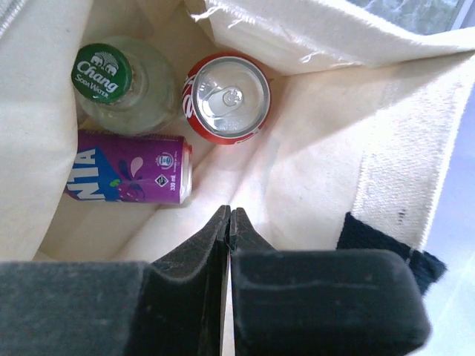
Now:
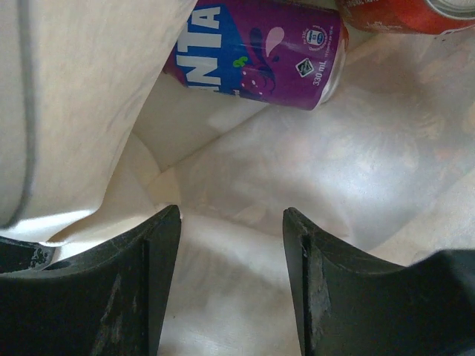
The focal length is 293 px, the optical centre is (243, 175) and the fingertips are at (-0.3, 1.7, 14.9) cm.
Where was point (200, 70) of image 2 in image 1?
[86, 191]
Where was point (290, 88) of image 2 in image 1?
[156, 194]
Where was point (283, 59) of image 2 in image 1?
[145, 177]
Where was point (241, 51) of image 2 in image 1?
[114, 176]
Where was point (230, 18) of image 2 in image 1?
[103, 155]
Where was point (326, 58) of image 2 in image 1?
[175, 172]
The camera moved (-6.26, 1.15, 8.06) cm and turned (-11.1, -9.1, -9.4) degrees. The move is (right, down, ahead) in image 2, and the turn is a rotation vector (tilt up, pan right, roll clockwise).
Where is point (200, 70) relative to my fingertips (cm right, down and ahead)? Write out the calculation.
Match in image 1: (86, 191)
Lens distortion: small
Corrected for the turn = (86, 191) rotated by (11.1, 9.1, 9.4) degrees = (144, 114)
Shift in x = 144 − 200 = -56 px
Pixels from centre = 144 − 243 = -99 px
Depth = (focal length × move right − pixels from centre × move ahead) / shift = (293 × (-6.26) − (-99) × 8.06) / (-56) = (-1834.18 − (-797.94)) / (-56) = -1036.24 / (-56) = 18.5 cm
Right of the camera = (x − centre x) × depth / focal length = (200 − 243) × 18.5 / 293 = -2.7 cm
Down from the camera = (y − centre y) × depth / focal length = (70 − 175) × 18.5 / 293 = -6.6 cm
Offset = (right, down, depth) − fingertips = (-2.7, -6.6, 18.5) − (-0.3, 1.7, 14.9) = (-2.4, -8.3, 3.6) cm
Between the fingers? no
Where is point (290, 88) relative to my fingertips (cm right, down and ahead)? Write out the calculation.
Match in image 1: (156, 194)
Lens distortion: small
Corrected for the turn = (156, 194) rotated by (11.1, 9.1, 9.4) degrees = (207, 127)
Shift in x = 207 − 290 = -83 px
Pixels from centre = 207 − 243 = -36 px
Depth = (focal length × move right − pixels from centre × move ahead) / shift = (293 × (-6.26) − (-36) × 8.06) / (-83) = (-1834.18 − (-290.16)) / (-83) = -1544.02 / (-83) = 18.6 cm
Right of the camera = (x − centre x) × depth / focal length = (290 − 243) × 18.6 / 293 = 3.0 cm
Down from the camera = (y − centre y) × depth / focal length = (88 − 175) × 18.6 / 293 = -5.5 cm
Offset = (right, down, depth) − fingertips = (3.0, -5.5, 18.6) − (-0.3, 1.7, 14.9) = (3.3, -7.2, 3.7) cm
Between the fingers? no
